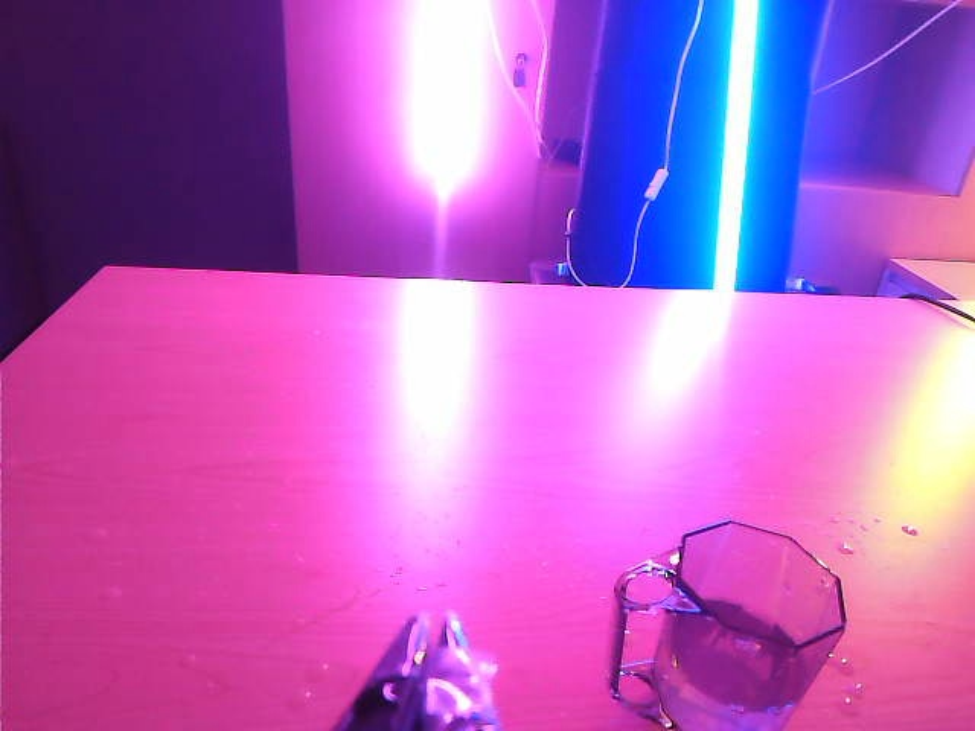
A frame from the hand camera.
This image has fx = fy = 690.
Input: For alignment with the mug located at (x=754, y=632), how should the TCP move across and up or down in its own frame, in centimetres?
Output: 12 cm right and 17 cm down
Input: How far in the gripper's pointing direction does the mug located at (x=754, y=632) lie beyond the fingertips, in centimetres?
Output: 15 cm
